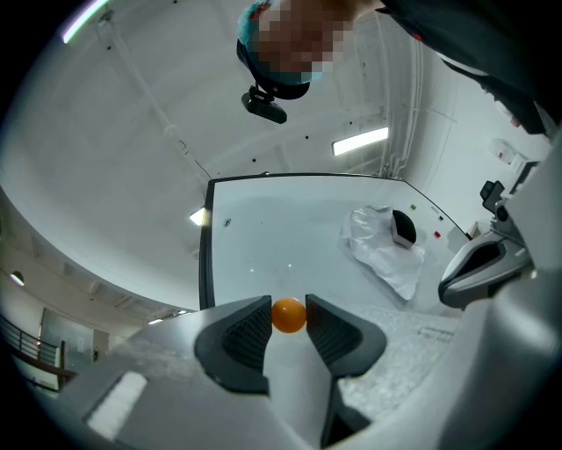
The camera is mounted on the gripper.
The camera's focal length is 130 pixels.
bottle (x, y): not found
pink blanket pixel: not visible
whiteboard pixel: x=289, y=236
